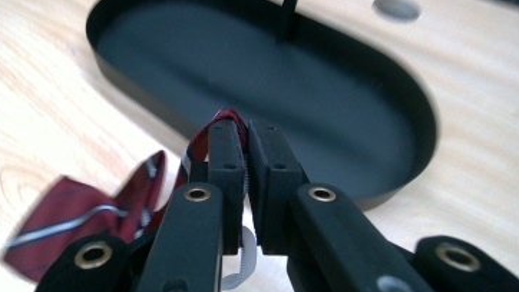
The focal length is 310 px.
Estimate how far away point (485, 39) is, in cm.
31.0
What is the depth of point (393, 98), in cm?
25.0
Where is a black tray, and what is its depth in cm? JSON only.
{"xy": [192, 52], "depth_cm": 28.5}
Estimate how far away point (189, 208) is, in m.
0.068
